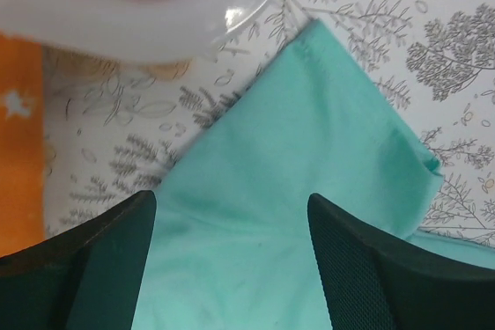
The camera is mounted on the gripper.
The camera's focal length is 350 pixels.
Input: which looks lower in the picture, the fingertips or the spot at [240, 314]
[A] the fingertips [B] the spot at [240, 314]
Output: B
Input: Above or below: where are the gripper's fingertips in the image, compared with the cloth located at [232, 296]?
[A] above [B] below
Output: A
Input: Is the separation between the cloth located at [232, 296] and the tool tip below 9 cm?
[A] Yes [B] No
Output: B
